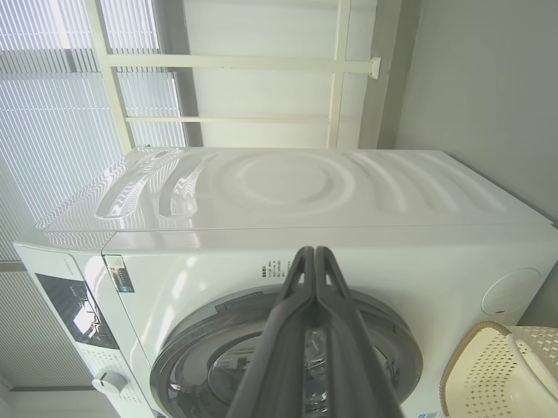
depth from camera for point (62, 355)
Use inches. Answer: Approximately 83.7 inches.
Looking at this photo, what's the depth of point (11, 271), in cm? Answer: Its depth is about 179.0 centimetres.
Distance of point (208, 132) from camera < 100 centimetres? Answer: nope
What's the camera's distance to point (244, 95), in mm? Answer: Somewhere near 1360 millimetres.
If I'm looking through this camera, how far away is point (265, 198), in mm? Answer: About 527 millimetres.
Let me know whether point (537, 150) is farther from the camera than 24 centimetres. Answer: yep
